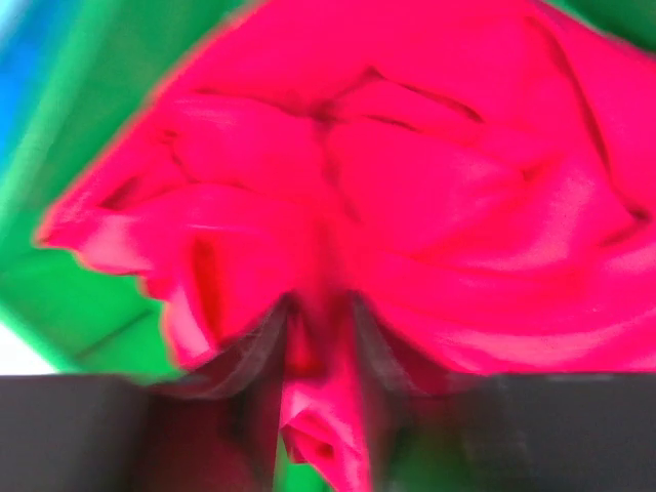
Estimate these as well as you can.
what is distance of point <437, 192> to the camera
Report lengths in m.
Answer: 0.147
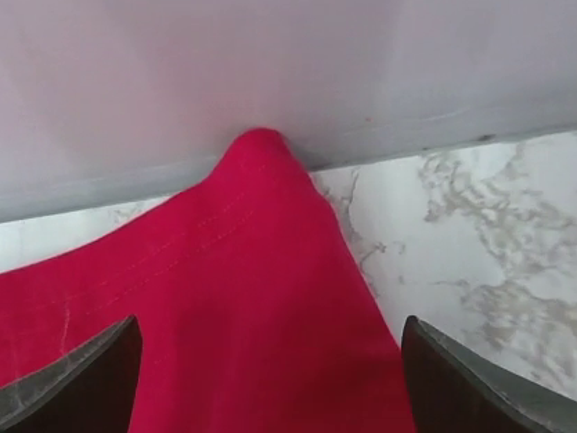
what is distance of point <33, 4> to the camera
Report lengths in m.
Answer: 0.126
